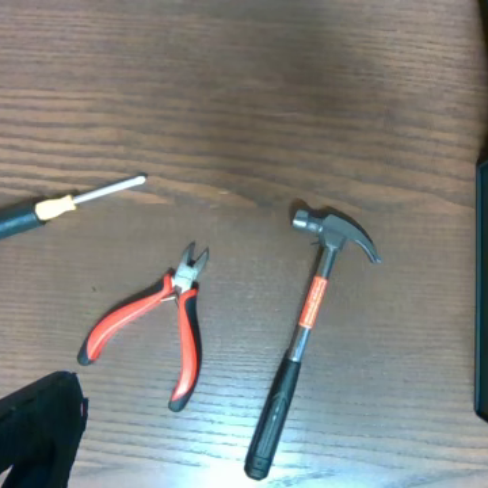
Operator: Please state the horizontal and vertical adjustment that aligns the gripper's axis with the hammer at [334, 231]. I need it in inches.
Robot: right: 0.9 inches / down: 2.2 inches
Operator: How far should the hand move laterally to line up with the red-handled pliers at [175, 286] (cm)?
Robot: left: 8.5 centimetres
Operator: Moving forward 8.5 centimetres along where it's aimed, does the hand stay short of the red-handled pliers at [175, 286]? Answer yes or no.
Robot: yes
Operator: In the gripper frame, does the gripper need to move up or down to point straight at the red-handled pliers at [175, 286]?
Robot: down
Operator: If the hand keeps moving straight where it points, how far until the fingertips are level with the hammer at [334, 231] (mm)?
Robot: 210 millimetres
